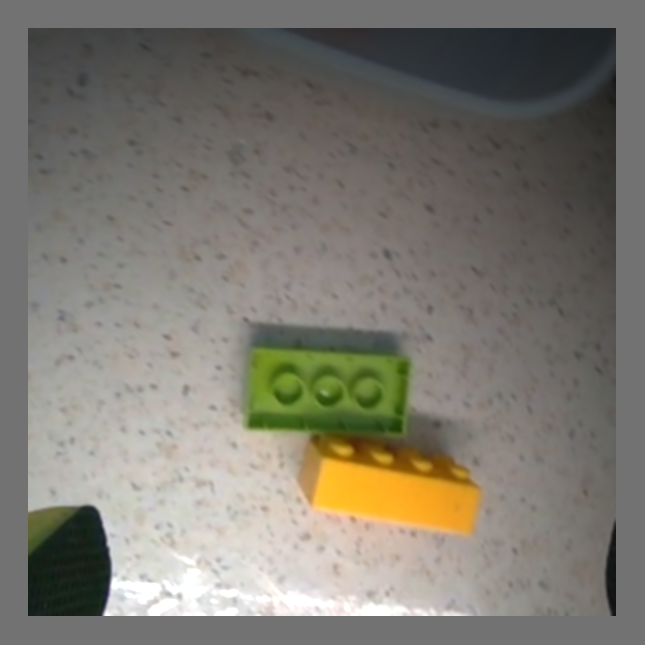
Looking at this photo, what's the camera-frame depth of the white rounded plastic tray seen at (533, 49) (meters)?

~0.305 m

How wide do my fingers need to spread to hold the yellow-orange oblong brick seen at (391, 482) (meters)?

~0.029 m

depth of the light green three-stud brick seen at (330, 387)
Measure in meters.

~0.285 m

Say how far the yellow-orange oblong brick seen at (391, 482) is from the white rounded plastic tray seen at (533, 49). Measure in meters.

~0.187 m

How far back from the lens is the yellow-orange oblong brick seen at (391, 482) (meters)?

~0.267 m

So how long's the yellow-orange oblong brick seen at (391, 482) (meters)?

~0.069 m

